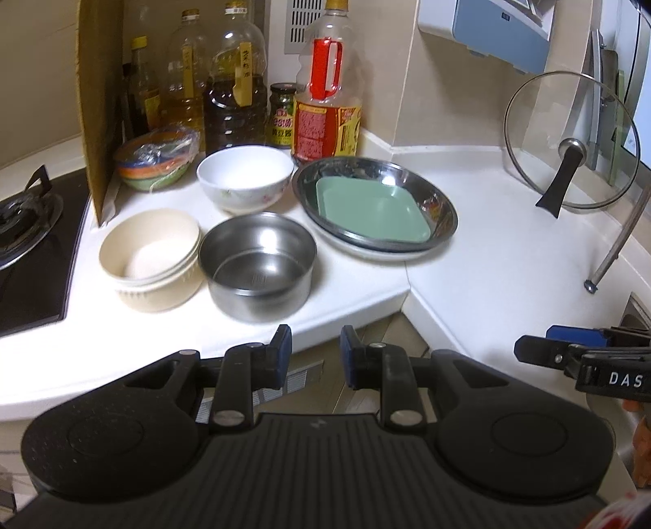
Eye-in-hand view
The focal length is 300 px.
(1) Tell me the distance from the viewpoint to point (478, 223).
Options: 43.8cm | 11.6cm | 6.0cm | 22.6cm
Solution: 43.8cm
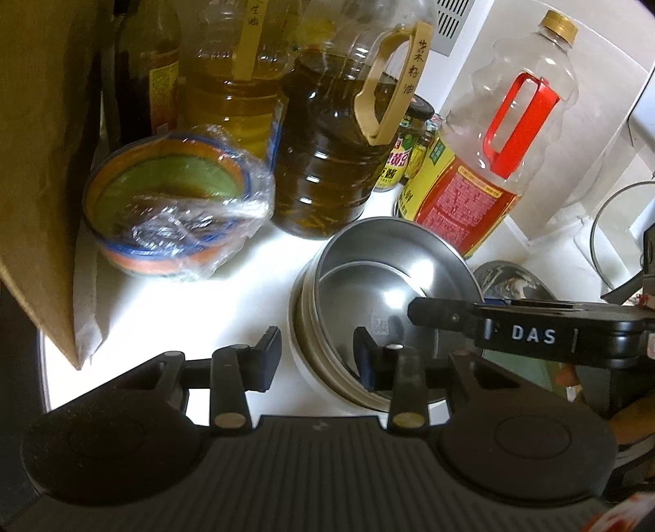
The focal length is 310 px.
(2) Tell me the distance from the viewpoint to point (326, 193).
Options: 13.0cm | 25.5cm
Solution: 25.5cm
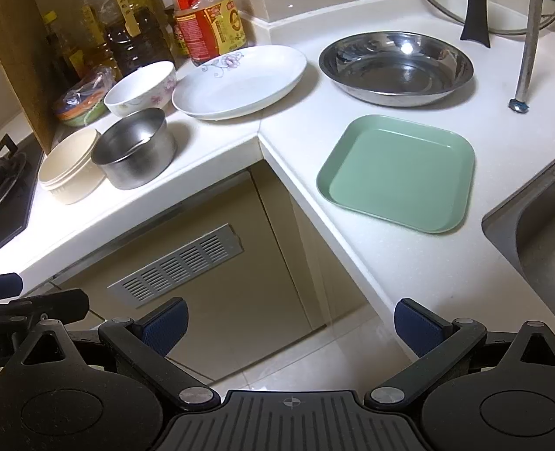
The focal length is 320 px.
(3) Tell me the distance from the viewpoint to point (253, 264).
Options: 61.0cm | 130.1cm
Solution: 61.0cm
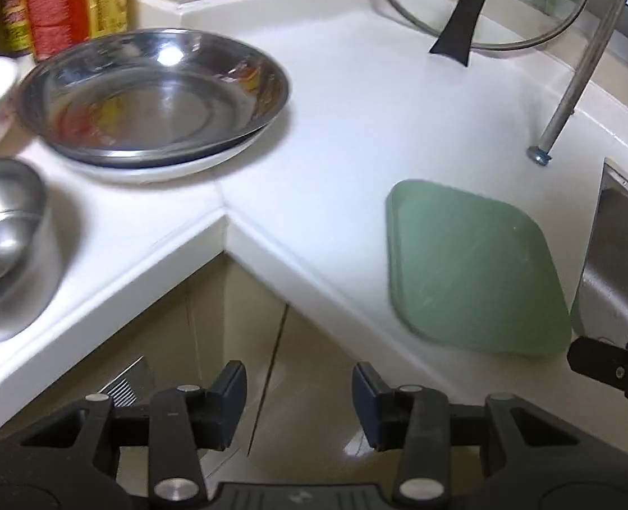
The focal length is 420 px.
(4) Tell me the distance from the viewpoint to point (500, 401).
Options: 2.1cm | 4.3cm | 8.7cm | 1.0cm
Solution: 8.7cm
